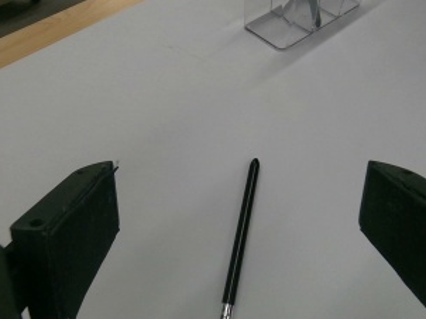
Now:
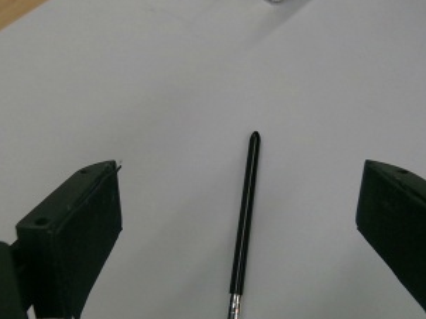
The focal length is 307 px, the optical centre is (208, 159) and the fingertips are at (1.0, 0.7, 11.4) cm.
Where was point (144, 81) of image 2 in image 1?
[155, 107]
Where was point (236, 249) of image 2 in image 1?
[231, 260]
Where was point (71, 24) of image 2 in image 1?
[95, 53]
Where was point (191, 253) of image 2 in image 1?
[188, 263]
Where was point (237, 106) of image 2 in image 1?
[240, 135]
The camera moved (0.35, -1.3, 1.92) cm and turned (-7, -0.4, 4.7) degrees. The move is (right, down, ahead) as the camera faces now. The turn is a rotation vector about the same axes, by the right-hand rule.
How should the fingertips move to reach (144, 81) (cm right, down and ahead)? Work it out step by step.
In image 1: (155, 107)
Lens distortion: small
Corrected for the turn = (155, 107) rotated by (7, 0.4, -4.7) degrees = (150, 72)
Parallax in y = 72 - 81 = -9 px, too small to triangulate
Estimated depth ≈ 24.3 cm
Right of the camera = (x - centre x) × depth / focal length = (144 - 208) × 24.3 / 307 = -5.1 cm
Down from the camera = (y - centre y) × depth / focal length = (81 - 159) × 24.3 / 307 = -6.2 cm
From the fingertips = (right, down, depth) - fingertips = (-5.1, -6.2, 24.3) - (1.0, 0.7, 11.4) = (-6.1, -6.9, 12.9) cm
If I closed now, would that point be between the fingertips? no
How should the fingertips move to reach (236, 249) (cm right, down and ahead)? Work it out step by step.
In image 1: (231, 260)
Lens distortion: small
Corrected for the turn = (231, 260) rotated by (7, 0.4, -4.7) degrees = (239, 218)
Parallax in y = 218 - 249 = -31 px
Pixels from centre = 218 - 159 = 59 px
Depth = (focal length × move down - pixels from centre × move ahead) / parallax = (307 × (-1.3) - 59 × 1.92) / (-31) = (-399.1 - 113.28) / (-31) = -512.38 / (-31) = 16.5 cm
Right of the camera = (x - centre x) × depth / focal length = (236 - 208) × 16.5 / 307 = 1.5 cm
Down from the camera = (y - centre y) × depth / focal length = (249 - 159) × 16.5 / 307 = 4.8 cm
From the fingertips = (right, down, depth) - fingertips = (1.5, 4.8, 16.5) - (1.0, 0.7, 11.4) = (0.5, 4.1, 5.1) cm
If I closed now, would that point be between the fingertips? no
